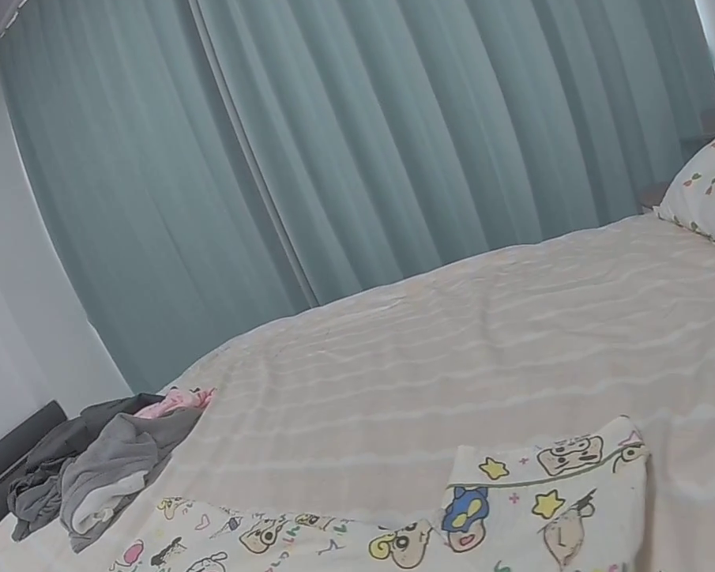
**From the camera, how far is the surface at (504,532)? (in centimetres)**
around 21.4 cm

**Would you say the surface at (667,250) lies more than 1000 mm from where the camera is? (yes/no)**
no

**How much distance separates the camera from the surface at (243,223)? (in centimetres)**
around 181.1 cm

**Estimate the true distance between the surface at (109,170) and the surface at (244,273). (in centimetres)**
around 95.4 cm

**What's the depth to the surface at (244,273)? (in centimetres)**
around 189.0 cm

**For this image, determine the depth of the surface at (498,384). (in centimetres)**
around 41.8 cm

